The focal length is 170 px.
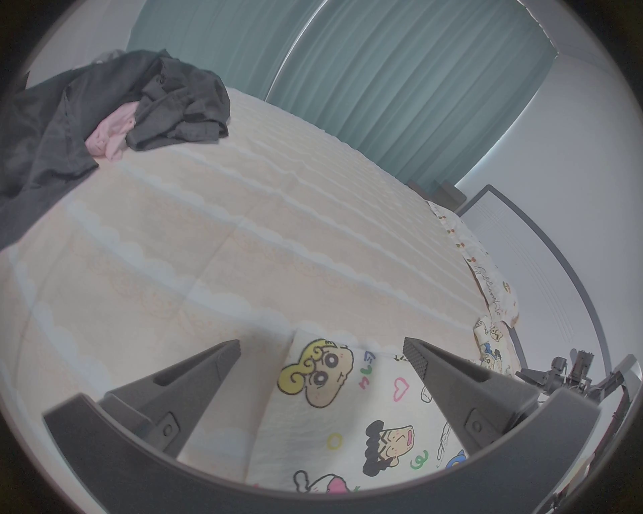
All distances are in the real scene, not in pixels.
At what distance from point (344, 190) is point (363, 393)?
0.330 meters

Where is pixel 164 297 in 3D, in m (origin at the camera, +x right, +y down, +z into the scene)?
(-0.097, 0.025, 0.083)

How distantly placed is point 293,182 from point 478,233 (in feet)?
4.210

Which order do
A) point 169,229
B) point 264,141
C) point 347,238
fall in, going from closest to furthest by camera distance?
point 169,229
point 347,238
point 264,141

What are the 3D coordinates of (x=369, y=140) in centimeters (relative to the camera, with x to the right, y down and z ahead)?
(36.0, -85.7, 110.2)

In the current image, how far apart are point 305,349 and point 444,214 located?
1025 millimetres

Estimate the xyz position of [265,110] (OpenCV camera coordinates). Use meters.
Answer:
(-0.221, -0.587, 0.546)

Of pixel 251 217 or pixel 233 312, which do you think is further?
pixel 251 217

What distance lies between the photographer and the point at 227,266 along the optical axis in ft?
0.394

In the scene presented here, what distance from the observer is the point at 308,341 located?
0.110m

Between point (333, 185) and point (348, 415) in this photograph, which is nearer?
point (348, 415)

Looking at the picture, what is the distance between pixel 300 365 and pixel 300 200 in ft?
0.640

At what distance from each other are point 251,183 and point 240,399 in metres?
0.214

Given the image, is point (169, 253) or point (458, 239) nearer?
point (169, 253)

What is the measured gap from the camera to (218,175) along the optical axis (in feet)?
0.579

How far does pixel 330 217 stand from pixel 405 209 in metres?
0.417

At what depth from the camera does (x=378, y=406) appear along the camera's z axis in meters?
0.100

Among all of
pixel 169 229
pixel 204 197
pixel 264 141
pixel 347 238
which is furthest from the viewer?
pixel 264 141

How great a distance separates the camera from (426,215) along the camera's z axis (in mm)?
721

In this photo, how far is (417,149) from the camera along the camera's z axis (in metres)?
1.118

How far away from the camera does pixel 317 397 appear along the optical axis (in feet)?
0.283

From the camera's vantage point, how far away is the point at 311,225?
7.95 inches

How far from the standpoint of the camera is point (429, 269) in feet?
1.061
